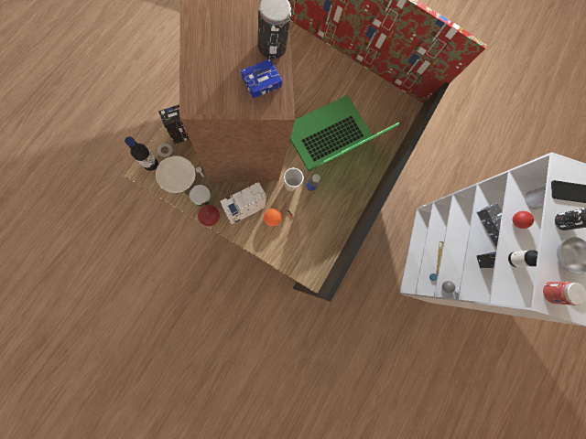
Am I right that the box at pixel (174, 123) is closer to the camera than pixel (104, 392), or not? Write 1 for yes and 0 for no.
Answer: 1
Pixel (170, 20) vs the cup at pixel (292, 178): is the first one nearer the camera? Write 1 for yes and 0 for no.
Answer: 0
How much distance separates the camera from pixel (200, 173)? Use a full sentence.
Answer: The z-distance from the camera to pixel (200, 173) is 1.33 metres.
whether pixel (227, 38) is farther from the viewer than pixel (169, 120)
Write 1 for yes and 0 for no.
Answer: 0
